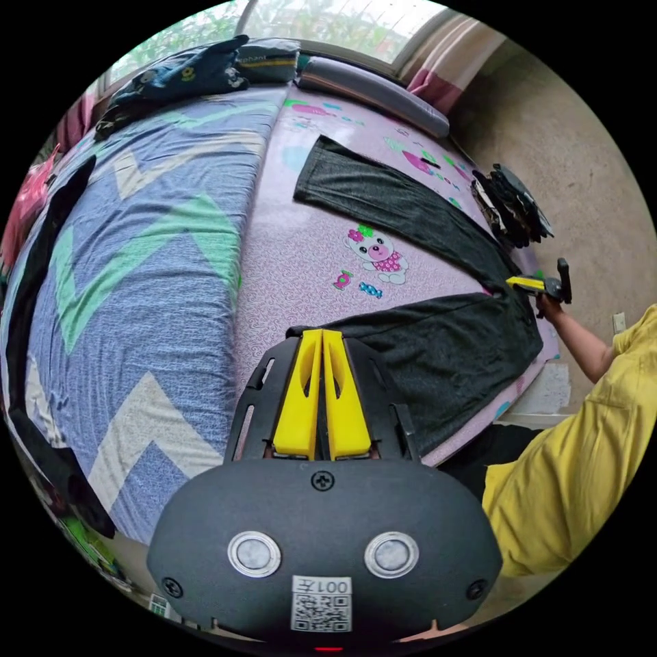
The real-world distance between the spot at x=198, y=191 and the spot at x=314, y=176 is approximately 22.5cm.
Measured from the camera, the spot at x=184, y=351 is 15.2cm away.
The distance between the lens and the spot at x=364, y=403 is 7.7cm.
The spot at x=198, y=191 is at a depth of 18.3cm.
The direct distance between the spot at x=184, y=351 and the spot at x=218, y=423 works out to 7.6cm.
